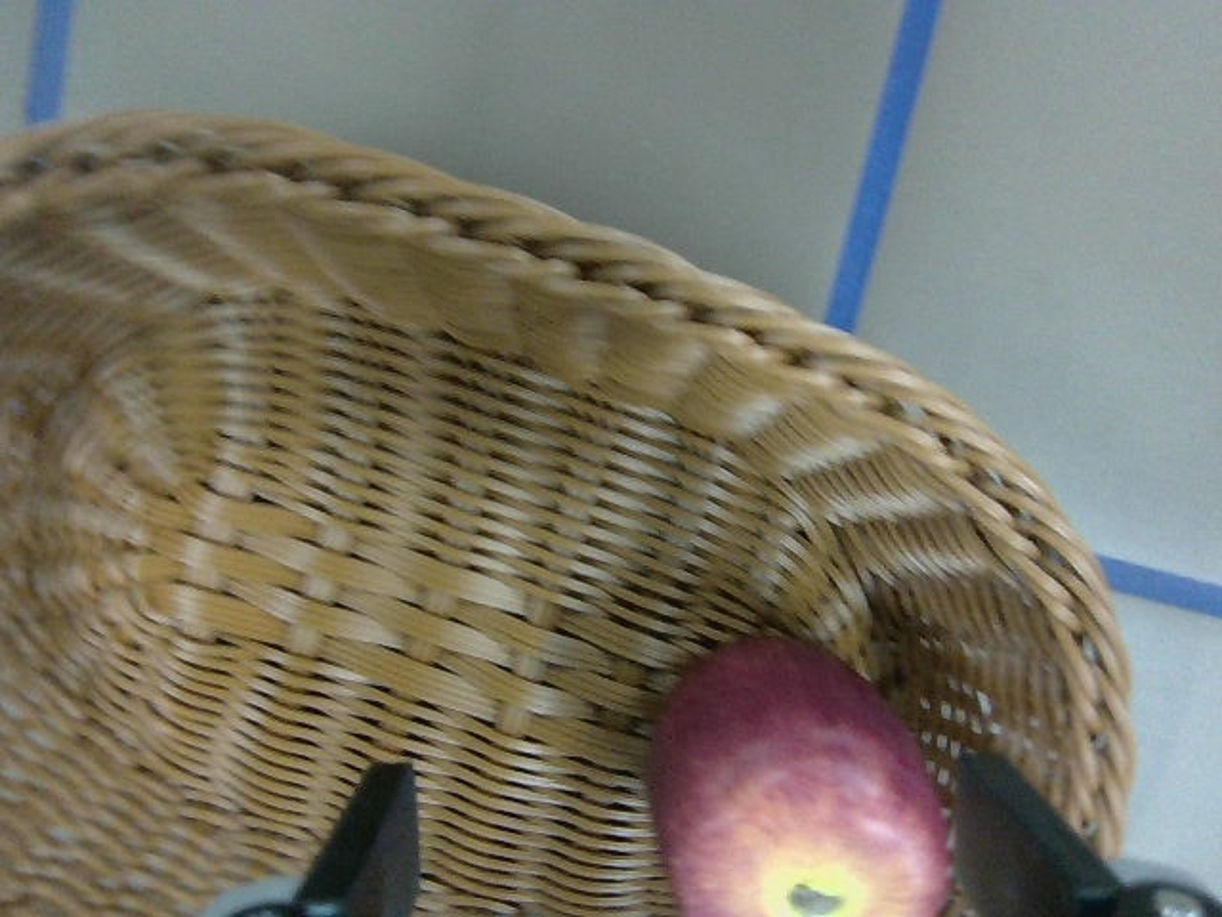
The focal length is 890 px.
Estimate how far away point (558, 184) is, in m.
0.254
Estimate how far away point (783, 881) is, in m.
0.217
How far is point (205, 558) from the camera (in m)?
0.263
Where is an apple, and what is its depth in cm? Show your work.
Location: (795, 807)
Opposite edges: (648, 776), (927, 776)
Size in pixels = 927 - 648 = 279 px
Physical size ≈ 7.2 cm
Depth = focal length * physical size / size in pixels = 890 * 7.2 / 279 = 23.0 cm
